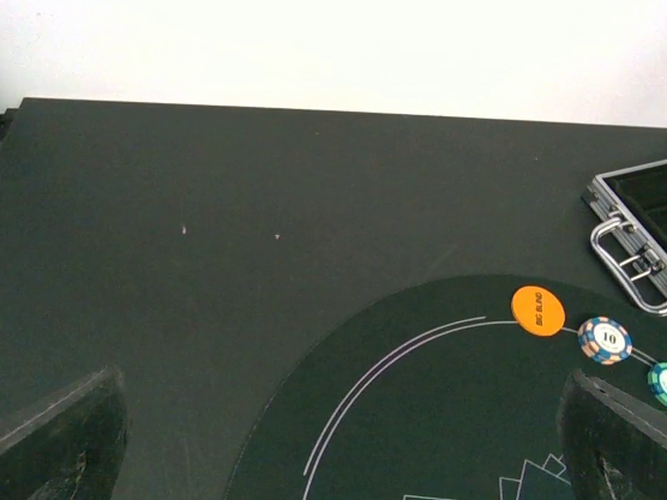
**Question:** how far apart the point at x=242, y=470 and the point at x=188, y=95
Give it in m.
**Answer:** Looks like 0.402 m.

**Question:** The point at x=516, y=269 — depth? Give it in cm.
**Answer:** Somewhere near 45.0 cm.

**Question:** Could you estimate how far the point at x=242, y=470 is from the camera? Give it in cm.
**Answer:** Looks like 32.2 cm.

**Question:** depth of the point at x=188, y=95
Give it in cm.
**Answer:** Roughly 53.3 cm.

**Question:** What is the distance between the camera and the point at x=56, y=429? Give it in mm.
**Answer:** Around 74 mm.

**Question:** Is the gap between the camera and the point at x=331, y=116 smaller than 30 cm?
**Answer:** nope

